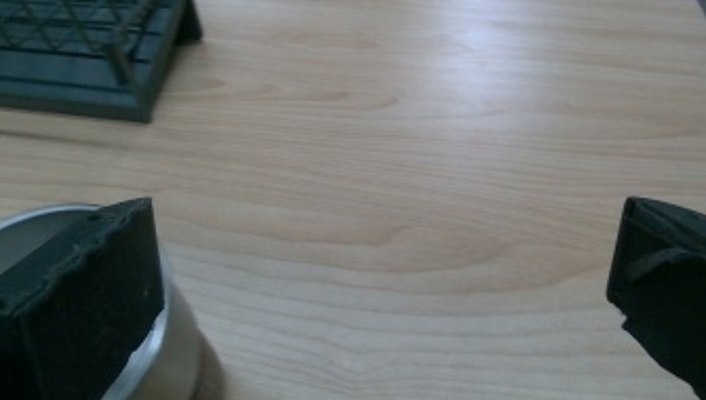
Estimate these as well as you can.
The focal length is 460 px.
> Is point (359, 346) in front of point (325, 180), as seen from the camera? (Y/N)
Y.
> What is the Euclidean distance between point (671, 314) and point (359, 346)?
0.139 m.
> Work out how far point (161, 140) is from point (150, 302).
0.213 m.
